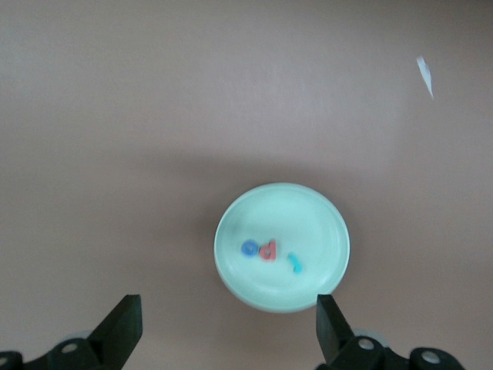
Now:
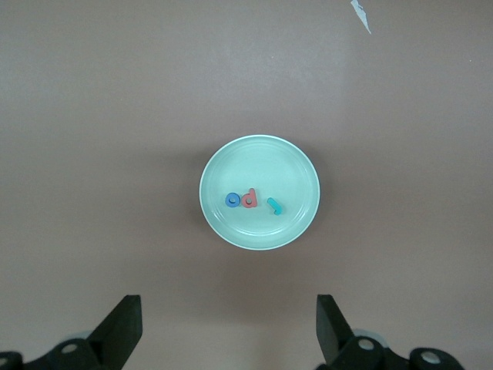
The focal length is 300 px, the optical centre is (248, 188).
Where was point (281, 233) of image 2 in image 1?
[297, 295]
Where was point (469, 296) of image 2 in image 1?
out of view
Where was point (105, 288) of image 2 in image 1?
[90, 319]
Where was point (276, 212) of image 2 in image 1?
[295, 269]
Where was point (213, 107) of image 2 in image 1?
[247, 145]
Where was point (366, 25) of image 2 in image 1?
[429, 88]
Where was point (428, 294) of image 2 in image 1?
out of view
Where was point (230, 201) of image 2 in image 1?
[247, 249]
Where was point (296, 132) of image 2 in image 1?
[332, 187]
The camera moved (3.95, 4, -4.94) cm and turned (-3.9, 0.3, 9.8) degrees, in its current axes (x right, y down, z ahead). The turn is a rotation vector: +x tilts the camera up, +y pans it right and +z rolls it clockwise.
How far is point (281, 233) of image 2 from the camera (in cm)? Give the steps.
Same point in image 1: (297, 295)
Lens distortion: small
With the camera's turn undone = (297, 295) rotated by (3.9, -0.3, -9.8) degrees = (310, 263)
Parallax in y = 263 - 233 = 30 px
Pixels from centre = 263 - 188 = 75 px
Depth = (focal length * move down - pixels from centre * move ahead) / parallax = (300 * 4 - 75 * (-4.94)) / 30 = (1200 - (-370.5)) / 30 = 1570.5 / 30 = 52.4 cm
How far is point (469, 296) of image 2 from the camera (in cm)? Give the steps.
Same point in image 1: out of view, so can't triangulate
Estimated depth ≈ 56.2 cm
